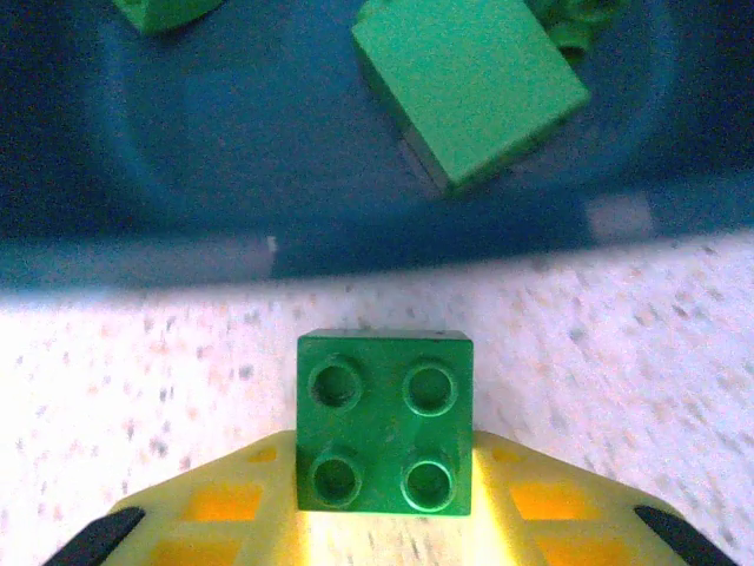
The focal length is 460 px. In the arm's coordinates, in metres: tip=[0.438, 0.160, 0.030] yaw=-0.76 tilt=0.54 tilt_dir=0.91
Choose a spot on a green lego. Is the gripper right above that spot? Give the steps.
Green lego: at (383, 397)
Where the gripper would land: (385, 459)
Offset right in the image ~ 0.000 m
Offset up in the image ~ 0.014 m
Image right, in the arm's axes = (cos(yaw), sin(yaw)) = (cos(-0.76), sin(-0.76)) = (0.725, -0.689)
Image up, in the arm's axes = (-sin(yaw), cos(yaw)) = (0.689, 0.725)
Move = offset right * image right + offset up * image up = 0.000 * (0.725, -0.689) + 0.014 * (0.689, 0.725) = (0.010, 0.010) m
New position = tip + move = (0.438, 0.160) + (0.010, 0.010) = (0.448, 0.170) m
Distance to move = sqrt(0.010**2 + 0.010**2) = 0.014 m
Lined up (within 0.02 m)? 0.014 < 0.02, so yes
